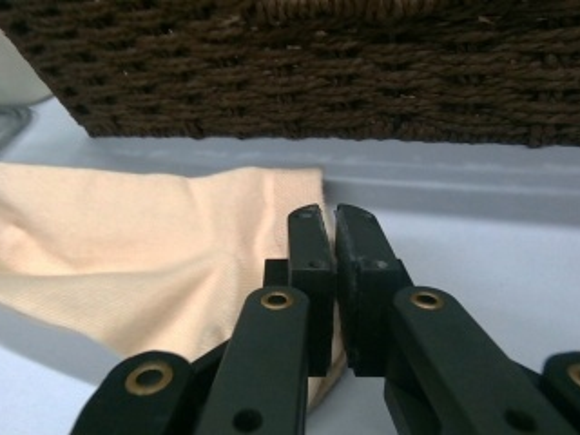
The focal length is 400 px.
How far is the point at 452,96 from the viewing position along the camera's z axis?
5.61 inches

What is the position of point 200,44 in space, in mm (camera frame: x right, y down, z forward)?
(-38, -74, 167)

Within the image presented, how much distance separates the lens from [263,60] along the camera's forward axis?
0.162 meters

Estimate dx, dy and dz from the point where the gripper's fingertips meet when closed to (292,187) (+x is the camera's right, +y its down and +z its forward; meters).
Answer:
(-0.010, -0.016, 0.018)

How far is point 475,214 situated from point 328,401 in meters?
0.077

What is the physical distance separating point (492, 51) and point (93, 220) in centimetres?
15.3

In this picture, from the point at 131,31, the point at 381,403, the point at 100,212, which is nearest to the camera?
the point at 381,403

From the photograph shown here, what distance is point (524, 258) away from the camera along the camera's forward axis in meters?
0.116

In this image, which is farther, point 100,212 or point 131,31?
point 131,31

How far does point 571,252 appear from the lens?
11.3cm

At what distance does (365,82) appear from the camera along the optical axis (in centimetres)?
15.3

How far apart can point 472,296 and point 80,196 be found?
14.5 cm

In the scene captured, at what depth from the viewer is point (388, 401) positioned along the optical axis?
2.91 inches

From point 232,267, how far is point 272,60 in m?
0.092

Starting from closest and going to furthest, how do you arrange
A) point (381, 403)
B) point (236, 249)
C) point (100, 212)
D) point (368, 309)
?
1. point (368, 309)
2. point (381, 403)
3. point (236, 249)
4. point (100, 212)

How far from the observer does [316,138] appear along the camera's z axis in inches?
7.13

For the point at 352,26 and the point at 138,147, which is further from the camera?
the point at 138,147

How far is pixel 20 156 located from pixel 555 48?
0.915 ft

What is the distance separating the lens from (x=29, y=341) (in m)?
0.141

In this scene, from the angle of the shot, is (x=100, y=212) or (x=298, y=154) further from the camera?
(x=298, y=154)

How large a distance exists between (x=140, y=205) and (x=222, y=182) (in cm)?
3.3

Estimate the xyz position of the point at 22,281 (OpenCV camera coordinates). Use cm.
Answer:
(-9.4, 2.3, 13.9)

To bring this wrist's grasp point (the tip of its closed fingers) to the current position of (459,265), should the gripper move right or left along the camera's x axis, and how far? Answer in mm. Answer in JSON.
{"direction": "right", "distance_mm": 42}

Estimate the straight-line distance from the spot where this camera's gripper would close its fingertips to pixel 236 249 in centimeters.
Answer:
2.8

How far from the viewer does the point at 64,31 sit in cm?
18.4

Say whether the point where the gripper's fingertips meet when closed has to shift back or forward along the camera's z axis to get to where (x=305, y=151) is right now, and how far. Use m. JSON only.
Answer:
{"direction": "forward", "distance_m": 0.065}

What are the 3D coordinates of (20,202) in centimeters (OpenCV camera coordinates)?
(-11.2, -0.6, 16.4)
